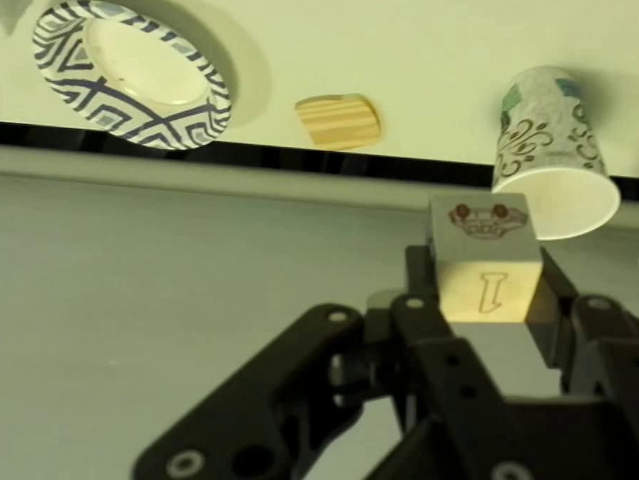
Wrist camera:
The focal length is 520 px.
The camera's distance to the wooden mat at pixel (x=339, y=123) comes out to 47 cm.
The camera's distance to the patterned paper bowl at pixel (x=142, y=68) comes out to 44 cm.
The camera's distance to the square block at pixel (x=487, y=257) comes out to 14 cm.
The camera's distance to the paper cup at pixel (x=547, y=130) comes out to 36 cm.
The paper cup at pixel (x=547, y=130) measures 7 cm across.
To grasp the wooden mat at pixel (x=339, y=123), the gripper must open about 7 cm.
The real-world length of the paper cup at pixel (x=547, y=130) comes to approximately 13 cm.
